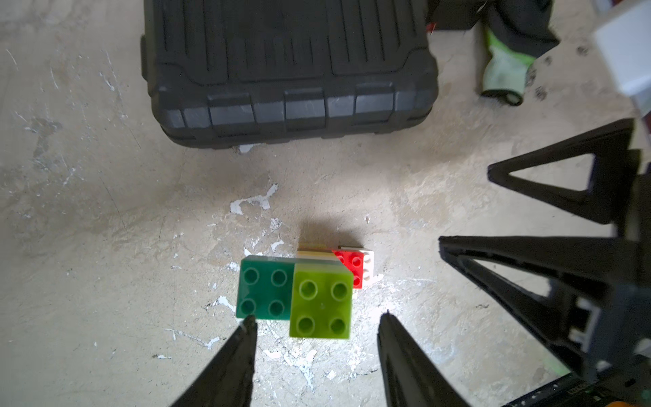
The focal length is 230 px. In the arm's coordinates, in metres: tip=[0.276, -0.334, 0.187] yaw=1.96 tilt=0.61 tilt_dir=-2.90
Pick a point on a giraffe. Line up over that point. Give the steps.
Giraffe: pixel (309, 296)
Where the gripper would land: (319, 313)
Offset right in the image ≈ -0.005 m
Offset up in the image ≈ 0.009 m
Image right, in the arm's axes = (cos(yaw), sin(yaw)) = (cos(1.96), sin(1.96)) = (-0.379, 0.925)
Image up, in the arm's axes = (-sin(yaw), cos(yaw)) = (-0.925, -0.379)
Move = offset right × image right + offset up × image up = -0.005 × (-0.379, 0.925) + 0.009 × (-0.925, -0.379) = (-0.006, -0.008) m
Goal = tip + move = (0.276, -0.334) + (-0.006, -0.008) = (0.270, -0.342) m
Distance to move = √((-0.006)² + (-0.008)²) = 0.010 m
Lined up already (within 0.02 m)? 0.010 < 0.02, so yes
